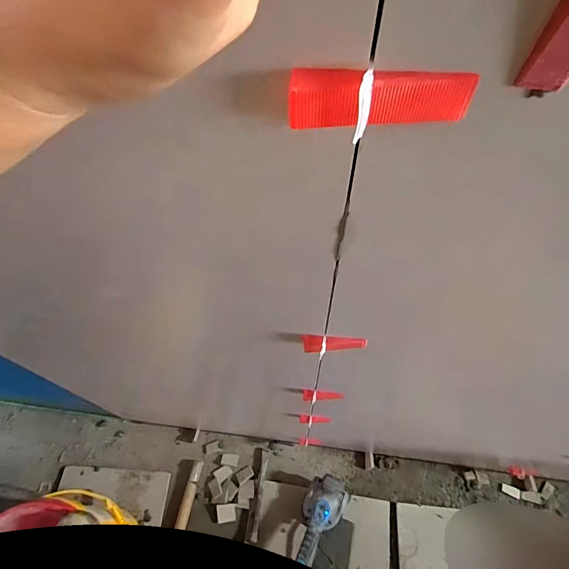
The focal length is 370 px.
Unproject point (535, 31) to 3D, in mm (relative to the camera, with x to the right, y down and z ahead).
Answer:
(100, -101, 147)

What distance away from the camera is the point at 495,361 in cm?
100.1

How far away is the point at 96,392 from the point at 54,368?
13.7 cm

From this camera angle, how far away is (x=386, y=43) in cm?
16.0

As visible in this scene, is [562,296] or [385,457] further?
[385,457]

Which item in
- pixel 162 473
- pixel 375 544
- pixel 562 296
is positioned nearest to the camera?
pixel 562 296

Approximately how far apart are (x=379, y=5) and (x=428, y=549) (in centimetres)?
127.0

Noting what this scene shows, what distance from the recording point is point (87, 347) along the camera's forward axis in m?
1.072

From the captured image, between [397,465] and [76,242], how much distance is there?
112.3 cm

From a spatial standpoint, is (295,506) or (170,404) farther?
(170,404)

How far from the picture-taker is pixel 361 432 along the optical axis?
1.140m

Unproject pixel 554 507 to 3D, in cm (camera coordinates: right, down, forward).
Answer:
(77.7, 64.3, 105.9)

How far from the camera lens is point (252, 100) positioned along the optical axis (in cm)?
19.1

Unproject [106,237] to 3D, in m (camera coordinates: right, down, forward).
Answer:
(-0.496, -0.130, 1.026)

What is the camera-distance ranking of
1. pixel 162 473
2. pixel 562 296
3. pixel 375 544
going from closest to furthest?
1. pixel 562 296
2. pixel 375 544
3. pixel 162 473

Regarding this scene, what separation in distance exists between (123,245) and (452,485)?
120.1 centimetres

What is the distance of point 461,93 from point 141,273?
1.093 meters

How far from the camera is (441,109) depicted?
17.6cm

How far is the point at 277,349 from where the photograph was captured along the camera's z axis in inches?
46.99

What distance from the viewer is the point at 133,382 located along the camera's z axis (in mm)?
1141

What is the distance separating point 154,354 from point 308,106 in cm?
112.2

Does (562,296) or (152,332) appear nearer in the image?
(562,296)

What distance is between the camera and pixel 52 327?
100.0 cm
